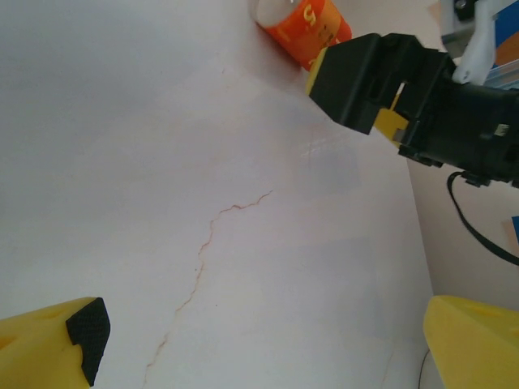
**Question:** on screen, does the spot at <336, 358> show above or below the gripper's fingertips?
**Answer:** The spot at <336, 358> appears below the gripper's fingertips in the image.

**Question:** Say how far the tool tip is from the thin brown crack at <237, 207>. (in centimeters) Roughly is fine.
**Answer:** Looks like 13 centimeters.

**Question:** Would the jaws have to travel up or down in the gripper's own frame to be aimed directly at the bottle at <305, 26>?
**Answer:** Go up.

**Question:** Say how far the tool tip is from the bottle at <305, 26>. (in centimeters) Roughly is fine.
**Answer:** Looks like 26 centimeters.

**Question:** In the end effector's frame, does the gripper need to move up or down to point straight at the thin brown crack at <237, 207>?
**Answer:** The gripper should go down.

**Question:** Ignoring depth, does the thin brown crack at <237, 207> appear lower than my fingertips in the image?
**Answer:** No.

